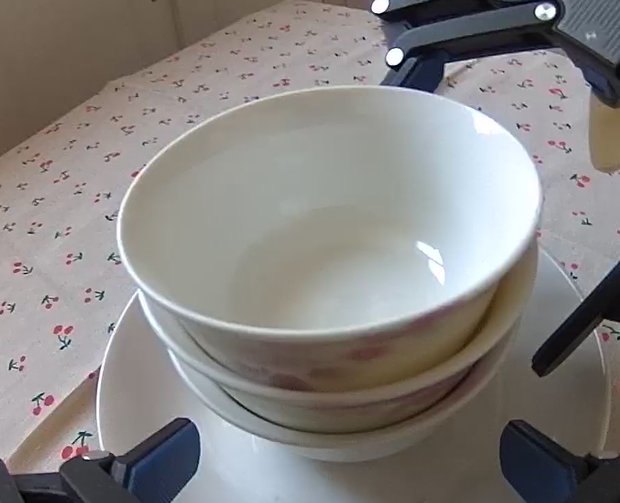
Estimate depth: the surface at column 29, row 485. Use centimeters.
8.0 centimetres
What's the extra depth of the surface at column 242, row 147 beyond the surface at column 366, row 419, in centimeters?
5.4 centimetres
I'm wondering how far the surface at column 366, row 419 is from the surface at column 29, row 485. Use centimeters.
7.6 centimetres
